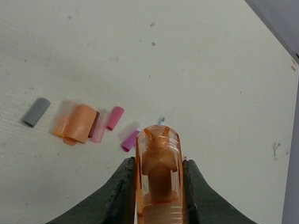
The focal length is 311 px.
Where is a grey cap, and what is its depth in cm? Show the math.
Pixel: (35, 112)
Edge pixels: (26, 124), (45, 98)
Size in pixels = sqrt((45 - 26)**2 + (124 - 98)**2) = 32 px
Real size ~ 3.2 cm
Distance from the camera = focal length * real size / size in pixels = 311 * 3.2 / 32 = 31.1 cm
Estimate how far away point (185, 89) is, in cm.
49.0
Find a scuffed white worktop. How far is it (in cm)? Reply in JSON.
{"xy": [42, 18], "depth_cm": 31.7}
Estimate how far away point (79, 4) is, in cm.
35.0
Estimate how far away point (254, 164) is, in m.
0.665
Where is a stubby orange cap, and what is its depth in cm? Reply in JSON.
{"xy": [79, 123], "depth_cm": 33.1}
